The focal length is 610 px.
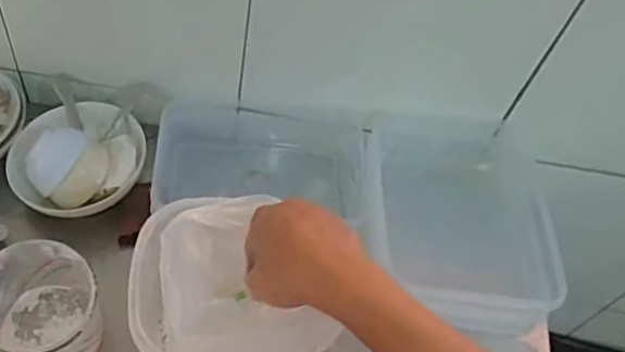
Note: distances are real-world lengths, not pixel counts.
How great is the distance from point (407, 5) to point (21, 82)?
0.489m

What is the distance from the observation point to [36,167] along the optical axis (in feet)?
2.197

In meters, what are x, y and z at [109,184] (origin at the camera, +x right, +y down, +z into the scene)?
(-0.237, 0.008, 0.677)

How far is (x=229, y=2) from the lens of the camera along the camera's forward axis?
2.396 feet

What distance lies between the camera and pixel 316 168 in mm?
800

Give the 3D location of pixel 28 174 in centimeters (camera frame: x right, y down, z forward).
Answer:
(-33.5, -0.5, 66.9)

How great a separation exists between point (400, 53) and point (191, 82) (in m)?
0.250

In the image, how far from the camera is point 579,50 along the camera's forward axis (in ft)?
3.127

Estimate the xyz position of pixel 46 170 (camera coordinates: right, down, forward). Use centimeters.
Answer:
(-31.3, -0.9, 67.1)

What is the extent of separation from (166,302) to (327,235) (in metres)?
0.141

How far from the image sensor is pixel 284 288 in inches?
17.52

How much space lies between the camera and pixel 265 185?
2.438 ft

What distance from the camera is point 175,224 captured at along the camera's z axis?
0.489 m

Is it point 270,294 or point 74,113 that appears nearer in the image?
point 270,294

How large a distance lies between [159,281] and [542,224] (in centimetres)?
40.5

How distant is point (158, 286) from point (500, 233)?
0.443 meters

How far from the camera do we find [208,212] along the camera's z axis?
507 mm

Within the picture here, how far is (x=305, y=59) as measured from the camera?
808 mm

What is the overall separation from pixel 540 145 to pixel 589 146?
0.212 feet
